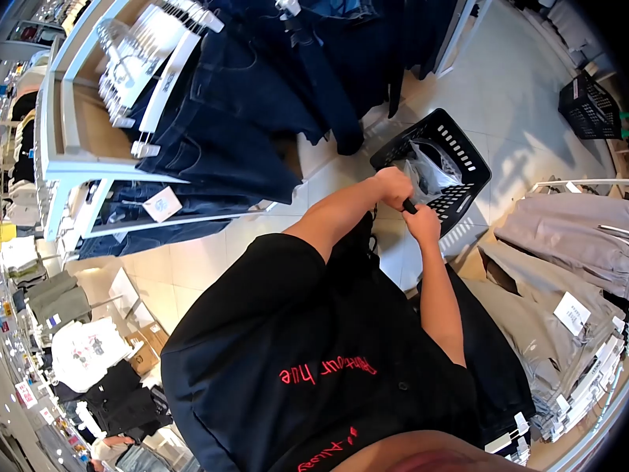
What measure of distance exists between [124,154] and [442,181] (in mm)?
1135

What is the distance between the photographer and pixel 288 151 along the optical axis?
1.354 meters

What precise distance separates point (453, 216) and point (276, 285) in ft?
2.826

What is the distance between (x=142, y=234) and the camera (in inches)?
25.18

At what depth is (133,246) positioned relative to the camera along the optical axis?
63.7cm

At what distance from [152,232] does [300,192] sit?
944 mm

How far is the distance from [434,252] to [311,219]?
0.316 m

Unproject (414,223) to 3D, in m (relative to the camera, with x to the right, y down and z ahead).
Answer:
(0.247, -0.032, 0.563)

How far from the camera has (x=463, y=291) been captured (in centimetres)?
84.9

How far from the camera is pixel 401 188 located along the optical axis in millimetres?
548

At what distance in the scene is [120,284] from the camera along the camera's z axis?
1866 mm

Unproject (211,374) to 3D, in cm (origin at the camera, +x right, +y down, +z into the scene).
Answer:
(-7.3, 10.1, 14.3)

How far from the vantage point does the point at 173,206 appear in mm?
626

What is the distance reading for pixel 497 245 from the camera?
42.51 inches

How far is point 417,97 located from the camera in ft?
4.125

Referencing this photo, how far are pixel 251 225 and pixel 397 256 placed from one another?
3.074 feet

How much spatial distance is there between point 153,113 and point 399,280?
56.01 inches

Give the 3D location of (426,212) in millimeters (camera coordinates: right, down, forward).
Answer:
(275, -58, 548)
